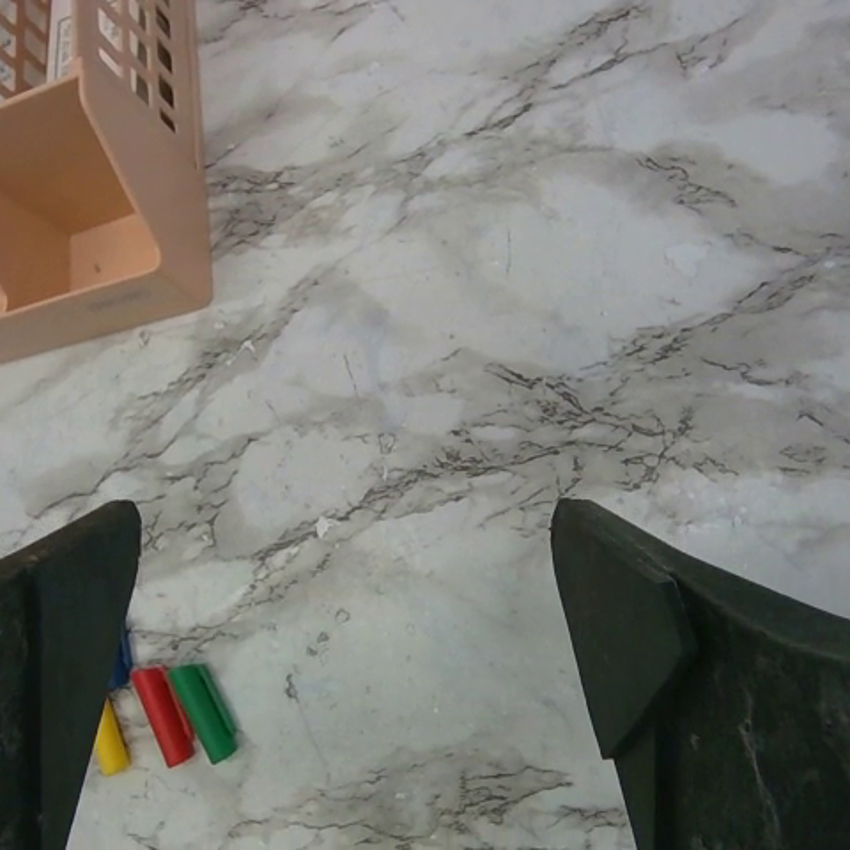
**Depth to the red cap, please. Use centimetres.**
28.5

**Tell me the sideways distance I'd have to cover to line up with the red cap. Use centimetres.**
8.1 left

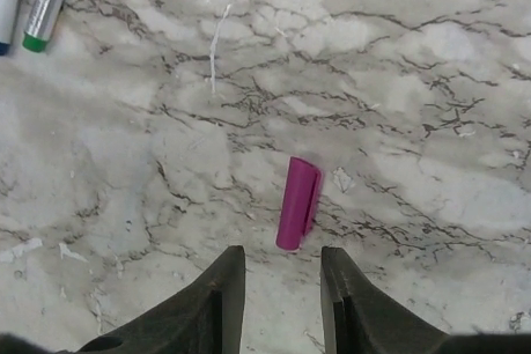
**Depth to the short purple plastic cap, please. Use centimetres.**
20.3

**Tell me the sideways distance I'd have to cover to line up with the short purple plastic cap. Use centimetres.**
0.6 right

